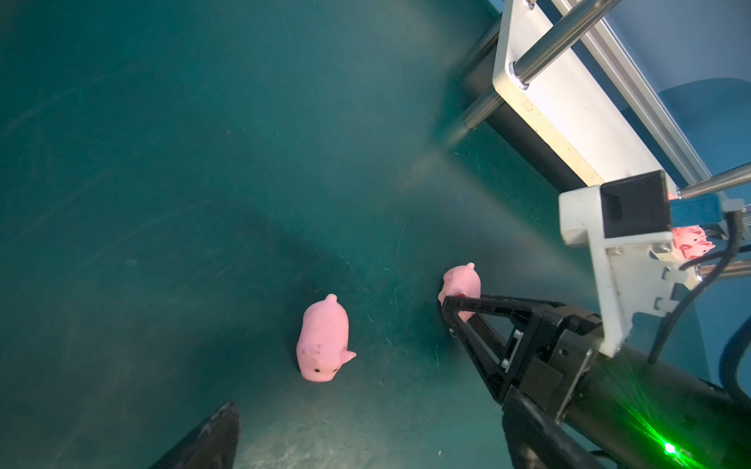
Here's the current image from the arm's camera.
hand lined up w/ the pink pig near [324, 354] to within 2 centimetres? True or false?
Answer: false
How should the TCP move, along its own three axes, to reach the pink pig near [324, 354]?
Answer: left by 2.5 centimetres, down by 2.7 centimetres and forward by 5.1 centimetres
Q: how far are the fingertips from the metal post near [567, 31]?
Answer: 31.2 centimetres
